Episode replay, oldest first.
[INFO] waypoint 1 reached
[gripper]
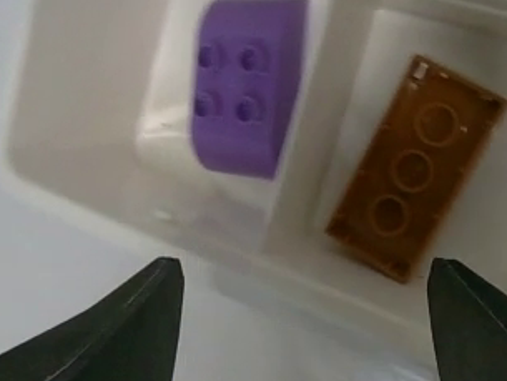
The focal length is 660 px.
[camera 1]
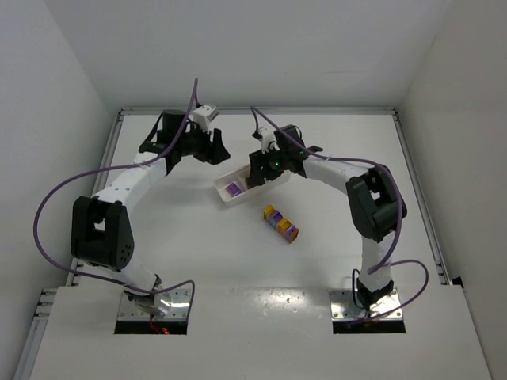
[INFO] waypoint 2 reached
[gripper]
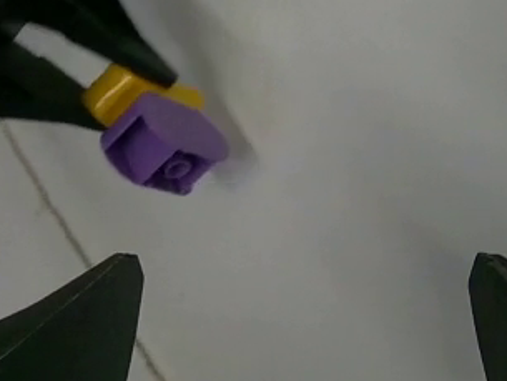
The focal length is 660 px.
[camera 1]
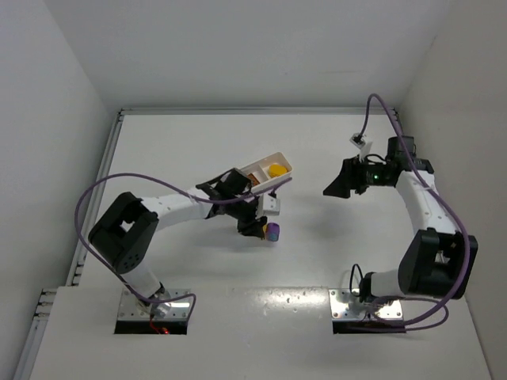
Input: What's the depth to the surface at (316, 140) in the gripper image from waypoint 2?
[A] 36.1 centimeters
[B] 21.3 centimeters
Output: A
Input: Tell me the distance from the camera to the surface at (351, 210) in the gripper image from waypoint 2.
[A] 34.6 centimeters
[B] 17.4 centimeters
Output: A
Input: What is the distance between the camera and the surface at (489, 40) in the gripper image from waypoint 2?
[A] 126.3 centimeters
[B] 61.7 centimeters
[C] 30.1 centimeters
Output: C
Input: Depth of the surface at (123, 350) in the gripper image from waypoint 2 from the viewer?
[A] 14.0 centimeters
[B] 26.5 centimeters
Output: A
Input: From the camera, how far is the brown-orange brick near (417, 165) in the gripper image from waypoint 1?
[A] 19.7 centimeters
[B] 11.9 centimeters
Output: A
